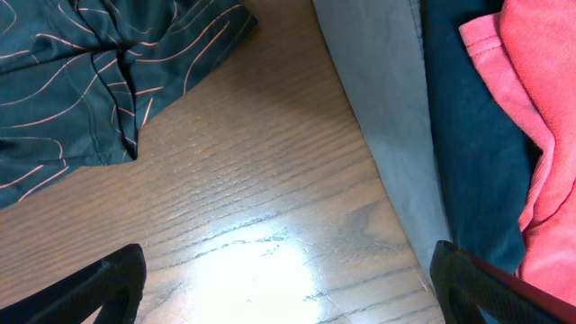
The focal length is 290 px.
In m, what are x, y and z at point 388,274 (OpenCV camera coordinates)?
(0.077, 0.085, 0.217)

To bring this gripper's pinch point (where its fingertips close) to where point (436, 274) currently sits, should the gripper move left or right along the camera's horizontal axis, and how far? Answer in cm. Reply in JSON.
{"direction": "right", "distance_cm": 4.9}

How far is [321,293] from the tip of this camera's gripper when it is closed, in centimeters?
14.1

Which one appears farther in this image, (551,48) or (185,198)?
(185,198)

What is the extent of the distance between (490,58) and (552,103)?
3.7 cm

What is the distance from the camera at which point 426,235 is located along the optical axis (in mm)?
194

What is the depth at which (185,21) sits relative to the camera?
0.199 m

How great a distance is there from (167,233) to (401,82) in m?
0.193

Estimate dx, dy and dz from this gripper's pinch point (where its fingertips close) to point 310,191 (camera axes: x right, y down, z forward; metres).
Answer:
(0.018, -0.013, 0.116)

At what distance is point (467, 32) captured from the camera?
0.158 metres

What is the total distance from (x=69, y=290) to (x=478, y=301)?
9.8cm

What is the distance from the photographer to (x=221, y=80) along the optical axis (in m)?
0.203

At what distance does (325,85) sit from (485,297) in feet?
0.530

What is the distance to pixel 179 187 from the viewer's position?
210mm

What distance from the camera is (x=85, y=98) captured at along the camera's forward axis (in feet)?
0.662

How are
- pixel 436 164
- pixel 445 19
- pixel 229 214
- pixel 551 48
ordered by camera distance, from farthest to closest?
pixel 229 214 → pixel 436 164 → pixel 445 19 → pixel 551 48

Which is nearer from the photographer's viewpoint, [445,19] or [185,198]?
[445,19]

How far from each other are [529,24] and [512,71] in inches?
0.90

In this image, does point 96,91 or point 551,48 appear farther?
point 96,91

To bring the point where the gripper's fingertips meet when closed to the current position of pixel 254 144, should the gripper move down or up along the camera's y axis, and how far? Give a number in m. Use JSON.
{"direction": "up", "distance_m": 0.046}

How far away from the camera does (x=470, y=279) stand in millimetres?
75

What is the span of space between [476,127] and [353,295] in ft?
0.471

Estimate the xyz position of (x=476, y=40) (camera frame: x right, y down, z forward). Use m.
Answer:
(0.103, -0.065, 0.156)

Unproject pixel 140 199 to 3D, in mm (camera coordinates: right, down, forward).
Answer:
(-104, 28, 210)

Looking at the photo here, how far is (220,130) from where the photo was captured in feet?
0.678

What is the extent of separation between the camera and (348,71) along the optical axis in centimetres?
19.6

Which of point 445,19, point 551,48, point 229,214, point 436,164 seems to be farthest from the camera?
point 229,214
